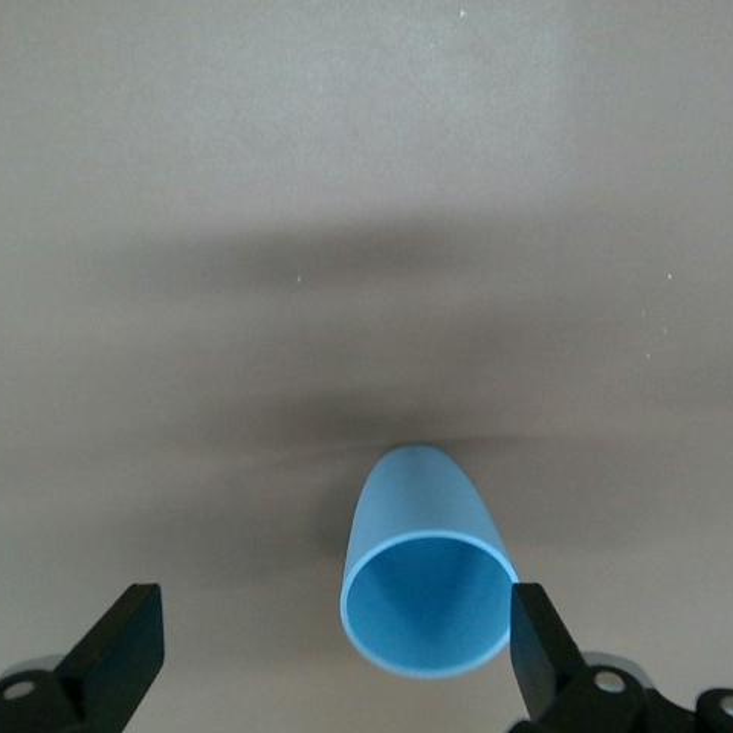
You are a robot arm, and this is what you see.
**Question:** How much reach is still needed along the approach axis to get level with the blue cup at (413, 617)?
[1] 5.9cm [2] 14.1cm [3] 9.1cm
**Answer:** [2] 14.1cm

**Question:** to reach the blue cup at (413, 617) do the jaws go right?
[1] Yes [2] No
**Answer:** [1] Yes

